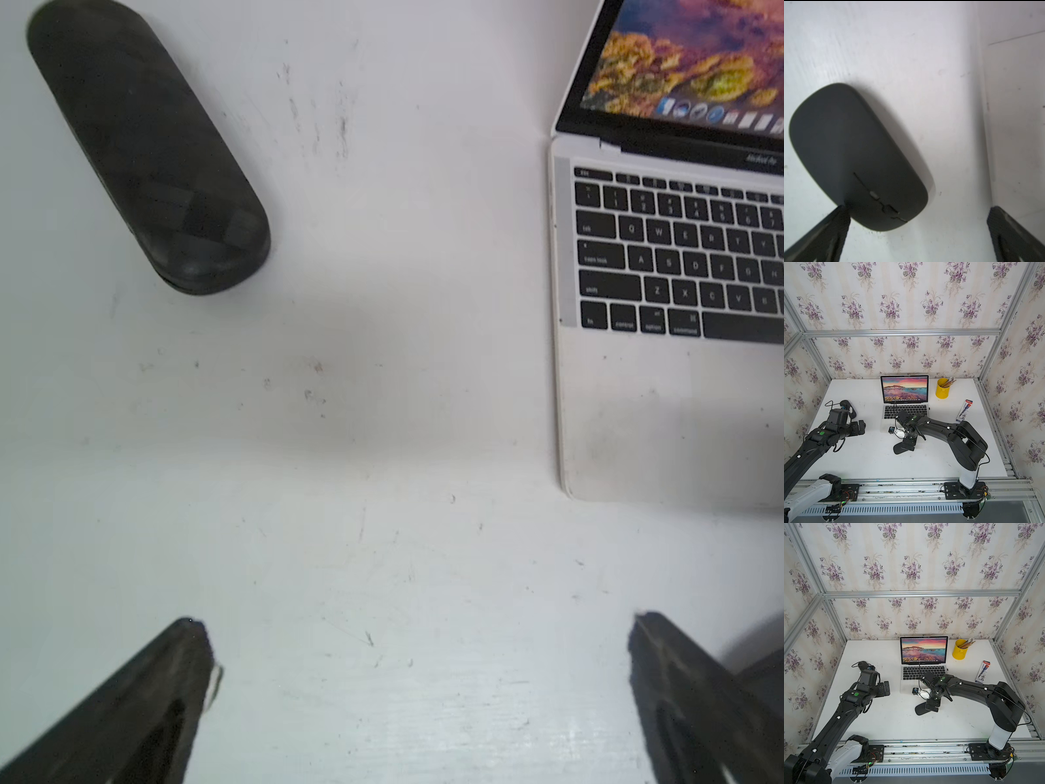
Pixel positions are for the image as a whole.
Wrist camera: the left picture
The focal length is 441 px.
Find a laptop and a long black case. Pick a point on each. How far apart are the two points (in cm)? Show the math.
Laptop: at (753, 409), depth ≈ 26.5 cm
Long black case: at (149, 149), depth ≈ 20.8 cm
Difference across the image ≈ 35.0 cm
Depth difference = 26.5 - 20.8 = 5.7 cm
Distance = √(difference across the image² + depth difference²) = √(35.0² + 5.7²) = 35.5 cm
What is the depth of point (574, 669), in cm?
22.7
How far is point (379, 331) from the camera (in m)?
0.24
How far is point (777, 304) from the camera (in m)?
0.28
